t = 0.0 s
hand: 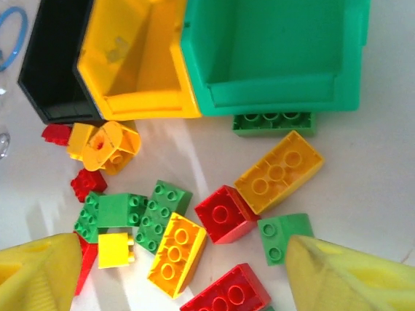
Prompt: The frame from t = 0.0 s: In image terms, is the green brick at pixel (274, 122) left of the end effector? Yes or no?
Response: No

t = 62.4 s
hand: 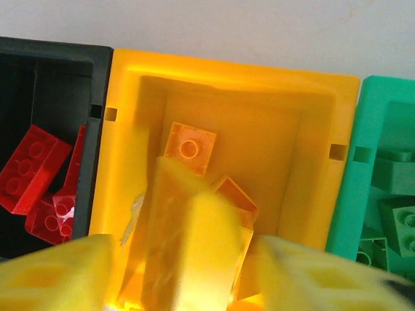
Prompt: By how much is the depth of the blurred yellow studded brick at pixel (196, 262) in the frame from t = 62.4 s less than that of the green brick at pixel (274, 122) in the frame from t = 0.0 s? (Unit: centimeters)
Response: 14.4

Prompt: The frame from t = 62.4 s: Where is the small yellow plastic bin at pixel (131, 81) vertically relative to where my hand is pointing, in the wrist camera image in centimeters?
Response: 3.5 up

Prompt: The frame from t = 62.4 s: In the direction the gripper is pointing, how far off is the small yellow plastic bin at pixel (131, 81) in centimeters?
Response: 8.2

